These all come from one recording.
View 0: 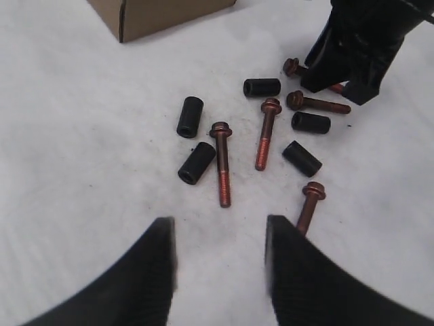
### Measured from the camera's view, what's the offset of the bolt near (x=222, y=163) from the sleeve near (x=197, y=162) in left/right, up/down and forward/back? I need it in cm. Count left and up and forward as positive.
[-2.0, -0.1, 1.2]

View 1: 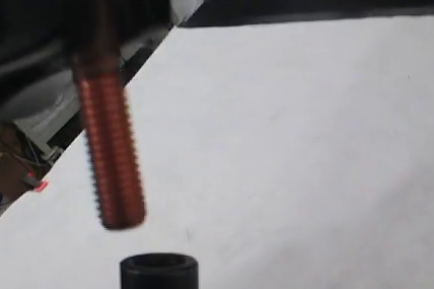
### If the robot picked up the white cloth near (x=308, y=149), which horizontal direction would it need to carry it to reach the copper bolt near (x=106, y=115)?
left

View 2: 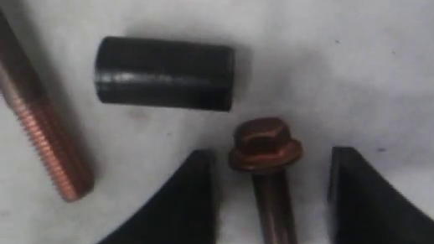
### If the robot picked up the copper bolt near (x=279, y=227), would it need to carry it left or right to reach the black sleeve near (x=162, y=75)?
left

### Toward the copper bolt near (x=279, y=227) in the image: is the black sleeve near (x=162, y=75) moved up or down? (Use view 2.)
down

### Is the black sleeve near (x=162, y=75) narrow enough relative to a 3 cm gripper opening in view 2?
Yes

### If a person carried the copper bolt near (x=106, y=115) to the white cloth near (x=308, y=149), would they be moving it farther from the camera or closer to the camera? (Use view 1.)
farther

